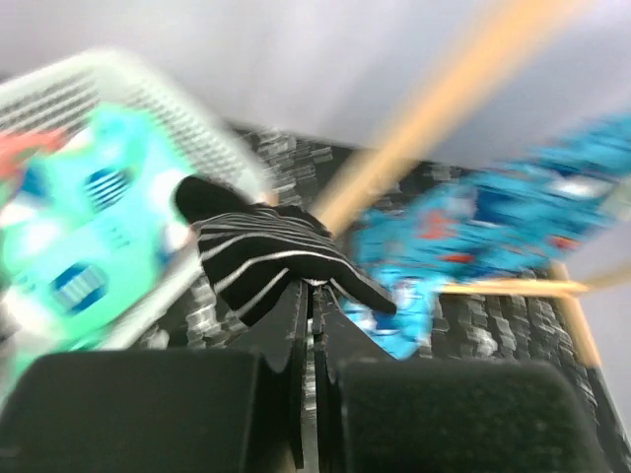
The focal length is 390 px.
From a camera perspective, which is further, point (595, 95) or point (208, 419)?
point (595, 95)

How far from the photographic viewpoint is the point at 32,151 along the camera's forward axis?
1.288 feet

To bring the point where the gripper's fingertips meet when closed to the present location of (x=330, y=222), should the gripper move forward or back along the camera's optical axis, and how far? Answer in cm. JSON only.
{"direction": "forward", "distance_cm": 19.7}

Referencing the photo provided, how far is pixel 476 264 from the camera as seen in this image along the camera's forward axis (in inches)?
18.76

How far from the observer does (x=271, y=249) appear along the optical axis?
145 millimetres

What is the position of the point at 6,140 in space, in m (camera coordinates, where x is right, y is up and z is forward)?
(-0.314, 0.101, 0.385)

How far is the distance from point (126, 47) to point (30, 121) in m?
0.148

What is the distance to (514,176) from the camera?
34.4cm

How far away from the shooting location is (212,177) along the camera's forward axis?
1.605 feet

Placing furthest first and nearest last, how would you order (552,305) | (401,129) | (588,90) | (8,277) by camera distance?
(552,305) → (588,90) → (8,277) → (401,129)

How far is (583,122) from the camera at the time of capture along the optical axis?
2.246 ft

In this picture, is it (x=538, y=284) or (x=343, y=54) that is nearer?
(x=343, y=54)

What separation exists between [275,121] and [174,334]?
1.186 feet

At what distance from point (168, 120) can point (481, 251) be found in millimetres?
404

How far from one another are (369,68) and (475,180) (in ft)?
0.820

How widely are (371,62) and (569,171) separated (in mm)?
308

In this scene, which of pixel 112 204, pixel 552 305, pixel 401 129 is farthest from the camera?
pixel 552 305

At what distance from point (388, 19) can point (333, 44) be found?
0.074m

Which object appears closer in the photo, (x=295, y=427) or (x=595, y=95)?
(x=295, y=427)

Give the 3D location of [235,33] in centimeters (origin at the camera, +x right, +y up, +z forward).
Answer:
(-10.0, 25.2, 46.4)

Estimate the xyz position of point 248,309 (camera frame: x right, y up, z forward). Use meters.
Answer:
(-0.025, -0.026, 0.143)

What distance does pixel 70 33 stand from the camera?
17.63 inches

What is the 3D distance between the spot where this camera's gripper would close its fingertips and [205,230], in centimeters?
5.0

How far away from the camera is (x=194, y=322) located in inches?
17.85

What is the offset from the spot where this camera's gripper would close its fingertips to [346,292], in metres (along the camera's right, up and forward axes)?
(0.013, -0.001, -0.002)

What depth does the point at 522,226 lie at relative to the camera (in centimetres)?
38.0

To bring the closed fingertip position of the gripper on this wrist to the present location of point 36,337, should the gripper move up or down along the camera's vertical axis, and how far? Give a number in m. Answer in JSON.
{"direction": "down", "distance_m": 0.071}
